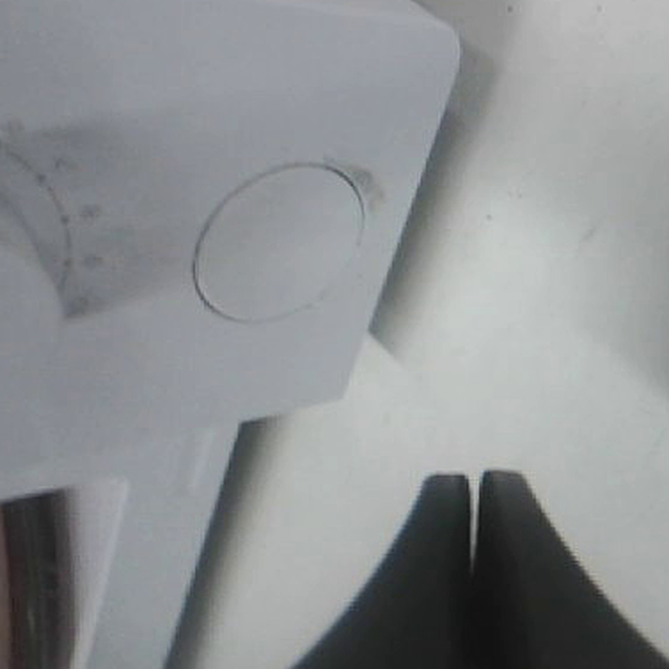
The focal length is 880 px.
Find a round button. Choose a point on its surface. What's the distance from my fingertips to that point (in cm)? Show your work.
Where the fingertips would meet: pixel (467, 539), depth ≈ 12.0 cm
Round button: pixel (281, 240), depth ≈ 16.5 cm
Forward = object depth - fingertip depth = 16.5 - 12.0 = 4.5 cm
Right of the fingertips ≈ -3.5 cm
Down from the fingertips ≈ -4.4 cm
Distance = sqrt(forward^2 + right^2 + down^2) = sqrt(4.5^2 + (-3.5)^2 + (-4.4)^2) = 7.2 cm
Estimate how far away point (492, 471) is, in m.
0.119
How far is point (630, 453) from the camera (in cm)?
16.8
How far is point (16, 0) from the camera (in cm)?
11.4
